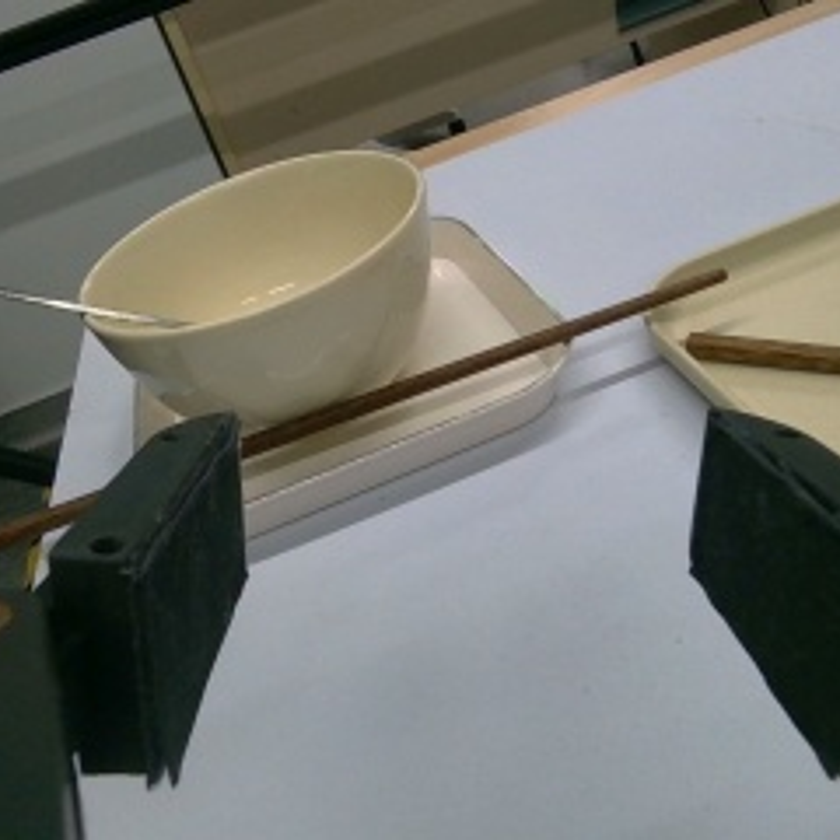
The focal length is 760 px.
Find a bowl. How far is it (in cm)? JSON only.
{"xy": [281, 260], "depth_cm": 30.3}
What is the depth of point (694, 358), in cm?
24.0
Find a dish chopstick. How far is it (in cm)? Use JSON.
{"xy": [29, 526], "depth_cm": 23.4}
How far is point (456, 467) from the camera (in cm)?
23.7
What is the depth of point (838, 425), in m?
0.204
